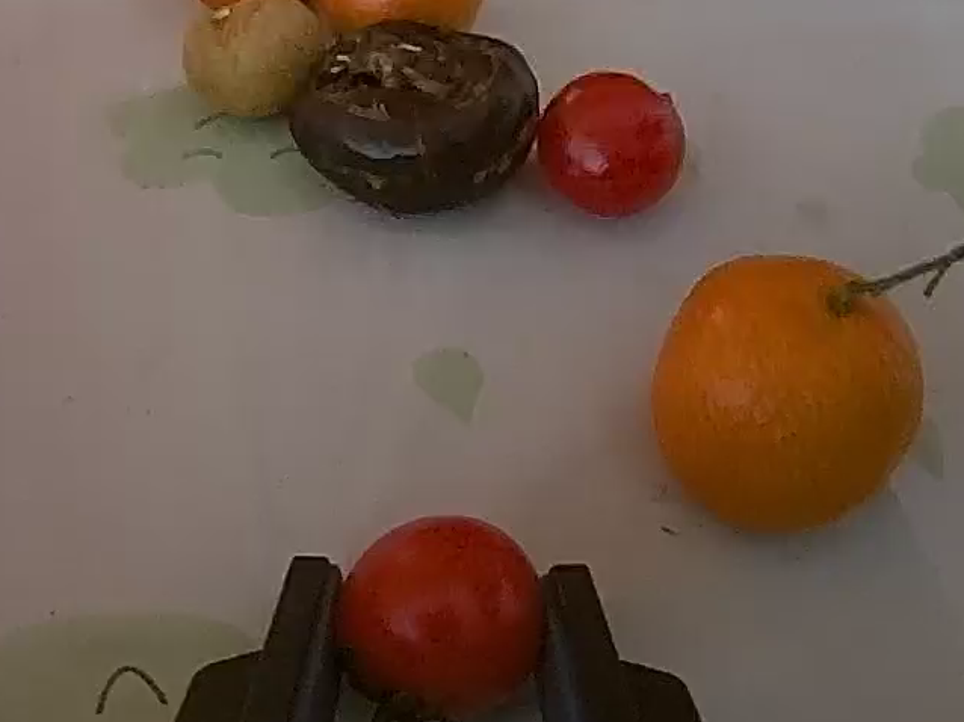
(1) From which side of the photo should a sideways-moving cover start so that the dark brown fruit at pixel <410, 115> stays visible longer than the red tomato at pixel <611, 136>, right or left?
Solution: Right
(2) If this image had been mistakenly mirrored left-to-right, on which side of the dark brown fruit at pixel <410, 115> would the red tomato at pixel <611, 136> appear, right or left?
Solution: Left
